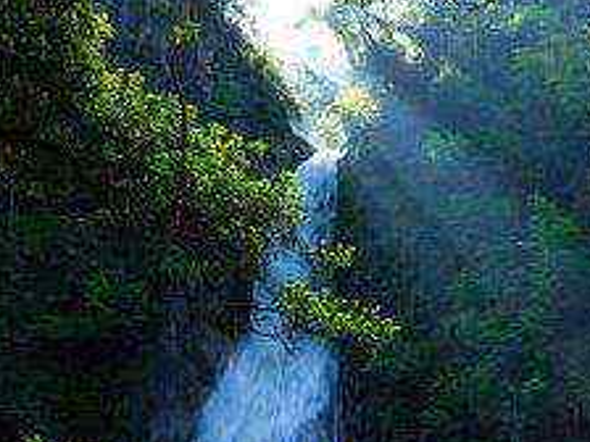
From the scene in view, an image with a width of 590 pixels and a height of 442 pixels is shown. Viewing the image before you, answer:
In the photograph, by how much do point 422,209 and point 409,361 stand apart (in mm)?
7039

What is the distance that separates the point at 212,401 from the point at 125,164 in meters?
22.8

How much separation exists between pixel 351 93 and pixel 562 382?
17340 millimetres

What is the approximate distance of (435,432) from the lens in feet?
90.6

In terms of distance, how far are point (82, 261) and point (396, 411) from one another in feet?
32.8

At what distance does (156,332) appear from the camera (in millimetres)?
30420

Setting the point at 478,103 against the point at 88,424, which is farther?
the point at 478,103

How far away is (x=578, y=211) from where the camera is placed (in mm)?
33822

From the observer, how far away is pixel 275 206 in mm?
7593

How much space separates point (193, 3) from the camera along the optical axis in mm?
5491

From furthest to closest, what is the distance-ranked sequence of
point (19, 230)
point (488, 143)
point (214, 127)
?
point (488, 143) → point (19, 230) → point (214, 127)

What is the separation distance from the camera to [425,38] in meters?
41.4

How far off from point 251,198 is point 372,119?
31652 millimetres

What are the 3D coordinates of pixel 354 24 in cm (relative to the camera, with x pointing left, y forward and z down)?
(-240, 3979, -764)

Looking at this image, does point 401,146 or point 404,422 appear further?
point 401,146

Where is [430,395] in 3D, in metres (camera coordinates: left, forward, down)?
(-3.90, 28.30, 5.07)

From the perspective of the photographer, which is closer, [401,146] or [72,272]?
[72,272]

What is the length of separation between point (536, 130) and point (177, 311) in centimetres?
1517

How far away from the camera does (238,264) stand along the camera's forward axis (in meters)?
7.60

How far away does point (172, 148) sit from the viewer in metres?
7.17

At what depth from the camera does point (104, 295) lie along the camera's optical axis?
93.6 feet

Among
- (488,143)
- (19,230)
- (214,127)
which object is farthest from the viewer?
(488,143)

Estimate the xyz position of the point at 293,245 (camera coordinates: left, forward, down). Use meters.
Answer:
(0.00, 8.57, 0.22)
